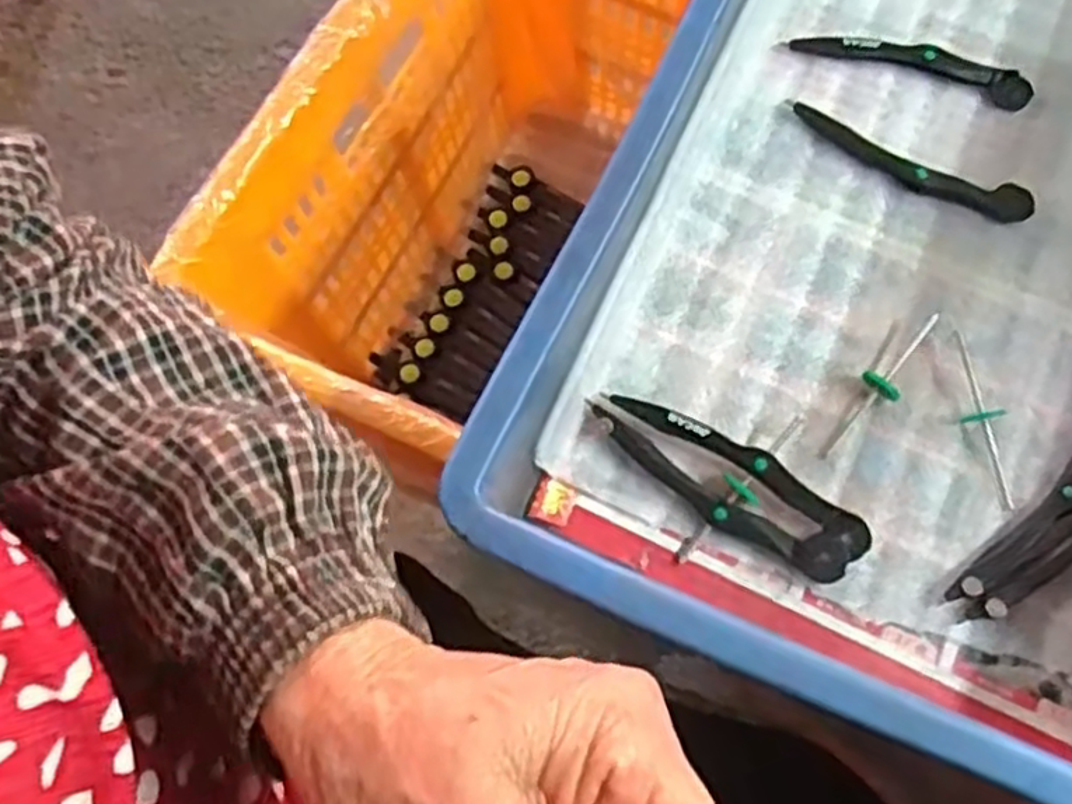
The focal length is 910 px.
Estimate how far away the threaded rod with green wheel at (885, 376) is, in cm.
37.2
